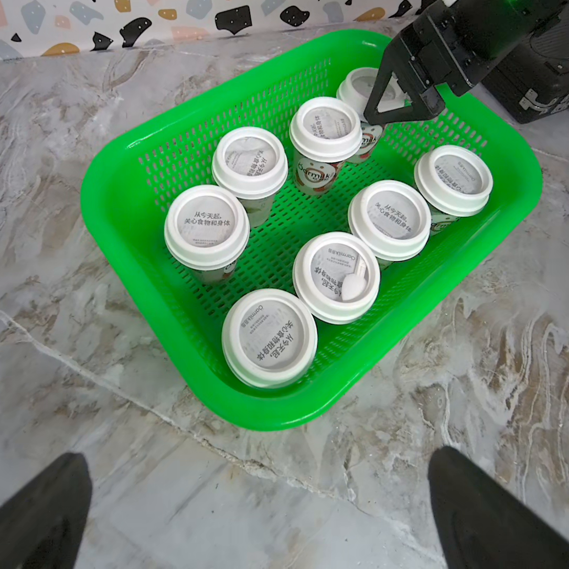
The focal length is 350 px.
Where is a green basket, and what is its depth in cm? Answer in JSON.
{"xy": [268, 416], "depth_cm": 22.1}
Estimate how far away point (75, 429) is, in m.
0.296
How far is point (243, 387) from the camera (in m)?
0.257
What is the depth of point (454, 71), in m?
0.269
